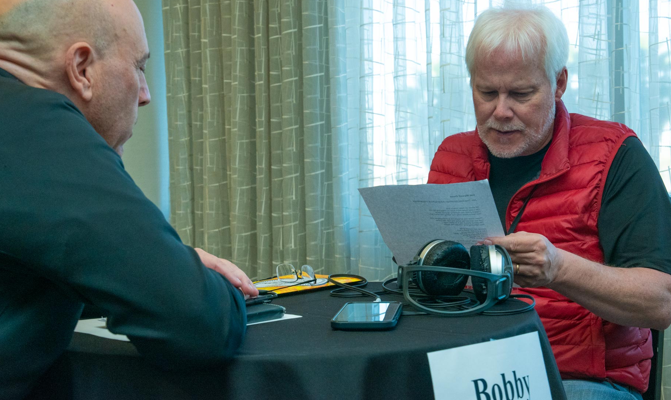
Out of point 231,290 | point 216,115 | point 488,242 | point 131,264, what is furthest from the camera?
point 216,115

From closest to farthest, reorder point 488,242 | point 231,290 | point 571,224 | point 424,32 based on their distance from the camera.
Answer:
point 231,290 < point 488,242 < point 571,224 < point 424,32

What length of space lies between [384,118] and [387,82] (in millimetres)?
143

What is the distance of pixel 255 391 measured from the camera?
28.5 inches

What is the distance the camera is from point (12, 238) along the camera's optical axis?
643 millimetres

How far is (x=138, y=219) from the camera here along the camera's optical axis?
657mm

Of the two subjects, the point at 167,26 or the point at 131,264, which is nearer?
the point at 131,264

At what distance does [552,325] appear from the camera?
1.21 meters

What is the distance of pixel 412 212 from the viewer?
3.52 feet

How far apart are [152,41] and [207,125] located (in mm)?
624

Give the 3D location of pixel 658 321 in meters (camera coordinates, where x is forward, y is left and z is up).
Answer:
(1.14, -0.66, -0.25)

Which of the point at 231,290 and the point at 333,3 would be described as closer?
the point at 231,290

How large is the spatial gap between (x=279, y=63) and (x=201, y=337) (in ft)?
6.17

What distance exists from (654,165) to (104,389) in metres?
1.21

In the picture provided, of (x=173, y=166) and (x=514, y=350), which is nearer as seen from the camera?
(x=514, y=350)

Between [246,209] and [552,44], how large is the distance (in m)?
1.53

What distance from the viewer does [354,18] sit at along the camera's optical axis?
7.38 ft

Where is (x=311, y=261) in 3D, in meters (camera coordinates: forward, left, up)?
(2.31, 0.10, -0.26)

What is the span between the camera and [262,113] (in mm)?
2413

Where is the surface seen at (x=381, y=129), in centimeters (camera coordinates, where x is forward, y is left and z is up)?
(222, -19, 29)

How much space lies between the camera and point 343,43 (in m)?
2.26

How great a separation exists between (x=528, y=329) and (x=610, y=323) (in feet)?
1.57

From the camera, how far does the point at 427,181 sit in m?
1.82
